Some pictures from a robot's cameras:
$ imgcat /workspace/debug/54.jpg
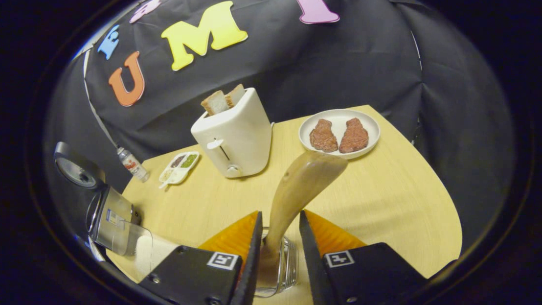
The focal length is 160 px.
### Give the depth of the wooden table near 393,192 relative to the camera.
About 209 mm.

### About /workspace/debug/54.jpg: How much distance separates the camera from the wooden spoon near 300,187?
About 94 mm.

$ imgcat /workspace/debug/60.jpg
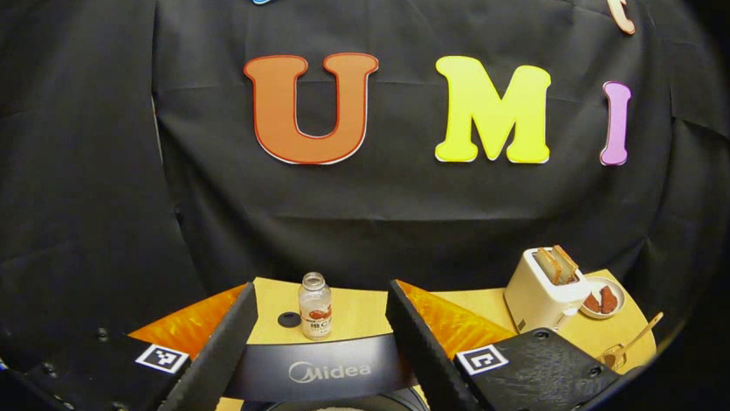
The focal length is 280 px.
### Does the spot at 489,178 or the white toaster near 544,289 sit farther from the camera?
The spot at 489,178.

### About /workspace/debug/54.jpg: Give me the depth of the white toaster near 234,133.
About 289 mm.

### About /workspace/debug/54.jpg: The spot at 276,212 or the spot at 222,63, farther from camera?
The spot at 222,63.

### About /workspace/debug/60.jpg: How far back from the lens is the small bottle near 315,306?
About 447 mm.

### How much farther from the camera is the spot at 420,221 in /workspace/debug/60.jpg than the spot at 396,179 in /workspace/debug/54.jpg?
467 mm.

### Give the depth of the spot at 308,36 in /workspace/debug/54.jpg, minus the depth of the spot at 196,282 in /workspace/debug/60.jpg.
-279 mm.

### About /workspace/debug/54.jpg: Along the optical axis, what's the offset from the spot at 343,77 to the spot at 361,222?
About -346 mm.

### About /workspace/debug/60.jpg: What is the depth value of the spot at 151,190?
About 544 mm.

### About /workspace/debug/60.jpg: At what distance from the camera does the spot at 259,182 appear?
About 644 mm.

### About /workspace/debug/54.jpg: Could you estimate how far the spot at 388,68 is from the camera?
About 464 mm.

